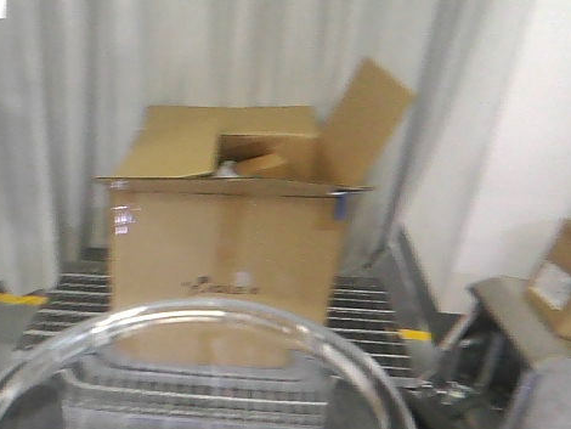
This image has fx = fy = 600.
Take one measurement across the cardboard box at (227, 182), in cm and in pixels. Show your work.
Actual size ≈ 43.4 cm
Endpoints: (113, 175), (357, 192)
Size in the image = √((357 - 113)² + (192 - 175)²) = 245 px
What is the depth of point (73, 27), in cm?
165.3
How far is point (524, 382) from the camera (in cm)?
133.4
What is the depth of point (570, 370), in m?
1.293
